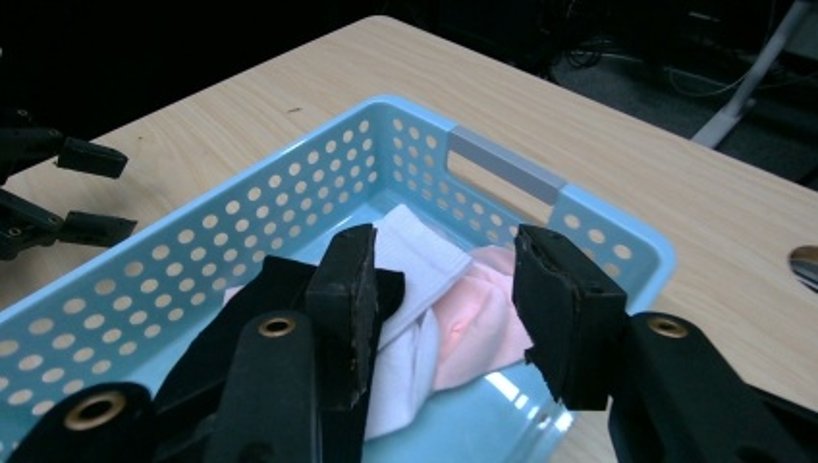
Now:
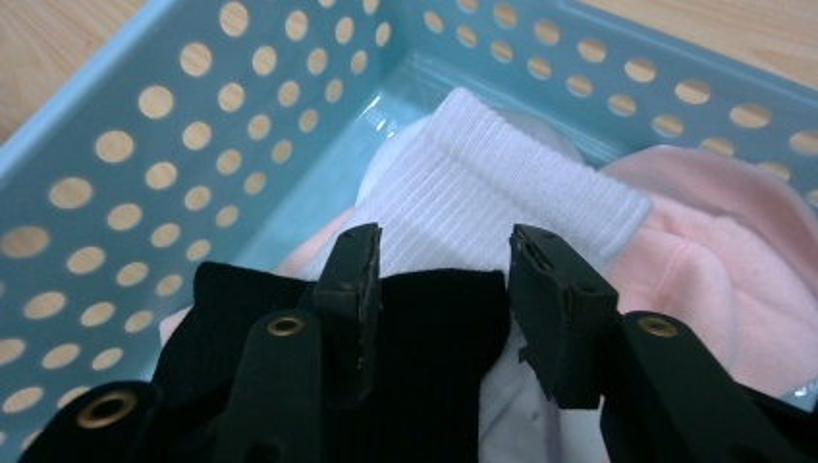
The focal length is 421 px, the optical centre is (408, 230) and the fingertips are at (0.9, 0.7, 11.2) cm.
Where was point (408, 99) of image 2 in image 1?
[378, 210]
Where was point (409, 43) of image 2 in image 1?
[384, 183]
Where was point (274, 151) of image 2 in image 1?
[308, 218]
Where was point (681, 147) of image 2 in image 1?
[498, 246]
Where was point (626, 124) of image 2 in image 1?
[476, 233]
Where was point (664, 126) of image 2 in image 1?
[491, 235]
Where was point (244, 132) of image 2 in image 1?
[299, 204]
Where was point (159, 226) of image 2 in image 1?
[250, 235]
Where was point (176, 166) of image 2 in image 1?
[268, 210]
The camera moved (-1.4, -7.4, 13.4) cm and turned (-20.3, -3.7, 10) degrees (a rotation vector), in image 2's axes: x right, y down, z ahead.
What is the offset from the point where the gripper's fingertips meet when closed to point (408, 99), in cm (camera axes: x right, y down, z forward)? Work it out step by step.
In image 1: (378, 210)
Lens distortion: small
With the camera's turn undone = (378, 210) rotated by (20.3, 3.7, -10) degrees = (387, 56)
Parallax in y = 56 - 99 = -43 px
Pixels from centre = 56 - 230 = -174 px
Depth = (focal length * move down - pixels from centre * move ahead) / parallax = (421 * (-7.4) - (-174) * 13.4) / (-43) = (-3115.4 - (-2331.6)) / (-43) = -783.8 / (-43) = 18.2 cm
Right of the camera = (x - centre x) * depth / focal length = (408 - 408) * 18.2 / 421 = 0.0 cm
Down from the camera = (y - centre y) * depth / focal length = (99 - 230) * 18.2 / 421 = -5.7 cm
Offset = (right, down, depth) - fingertips = (0.0, -5.7, 18.2) - (0.9, 0.7, 11.2) = (-0.9, -6.4, 7.0) cm
Between the fingers? no
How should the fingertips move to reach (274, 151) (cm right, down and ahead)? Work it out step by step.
In image 1: (308, 218)
Lens distortion: small
With the camera's turn undone = (308, 218) rotated by (20.3, 3.7, -10) degrees = (316, 79)
Parallax in y = 79 - 151 = -72 px
Pixels from centre = 79 - 230 = -151 px
Depth = (focal length * move down - pixels from centre * move ahead) / parallax = (421 * (-7.4) - (-151) * 13.4) / (-72) = (-3115.4 - (-2023.4)) / (-72) = -1092 / (-72) = 15.2 cm
Right of the camera = (x - centre x) * depth / focal length = (274 - 408) * 15.2 / 421 = -4.8 cm
Down from the camera = (y - centre y) * depth / focal length = (151 - 230) * 15.2 / 421 = -2.9 cm
Offset = (right, down, depth) - fingertips = (-4.8, -2.9, 15.2) - (0.9, 0.7, 11.2) = (-5.7, -3.6, 4.0) cm
Between the fingers? no
